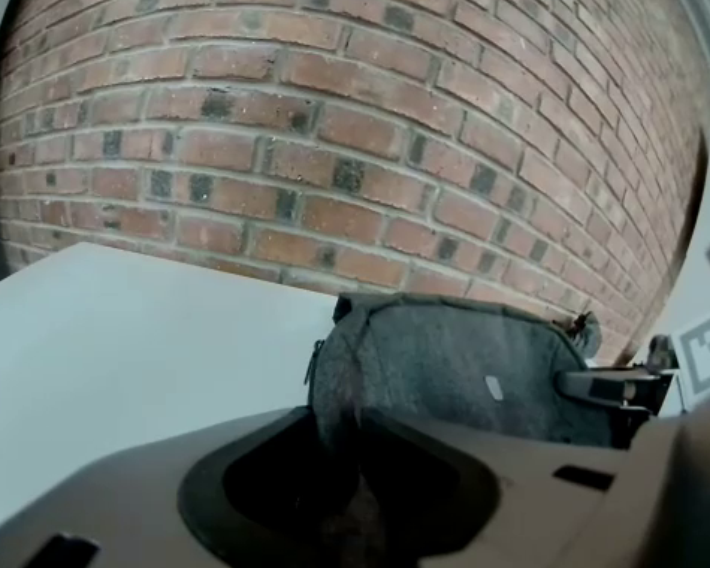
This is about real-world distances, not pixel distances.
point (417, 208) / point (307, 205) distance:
0.154 m
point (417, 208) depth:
0.313 m
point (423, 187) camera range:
0.301 m
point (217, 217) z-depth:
0.278 m
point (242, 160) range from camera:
0.253 m
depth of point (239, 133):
0.238 m
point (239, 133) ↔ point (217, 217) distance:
0.117 m
